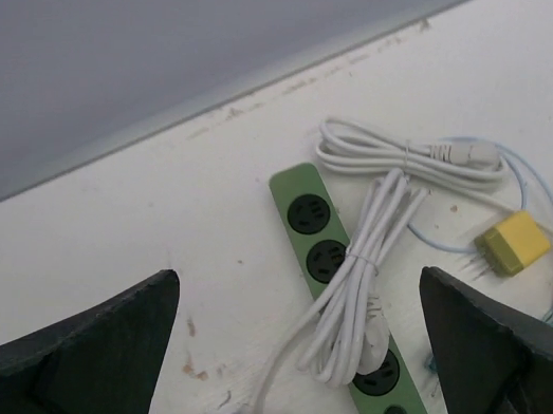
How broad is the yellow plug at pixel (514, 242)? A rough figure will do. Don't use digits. forty-nine millimetres
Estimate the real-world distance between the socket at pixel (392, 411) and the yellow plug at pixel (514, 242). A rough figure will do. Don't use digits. one hundred sixty-two millimetres
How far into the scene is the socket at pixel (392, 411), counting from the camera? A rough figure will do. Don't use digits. two hundred ninety-two millimetres
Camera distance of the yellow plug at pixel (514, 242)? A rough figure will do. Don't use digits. three hundred thirty-one millimetres
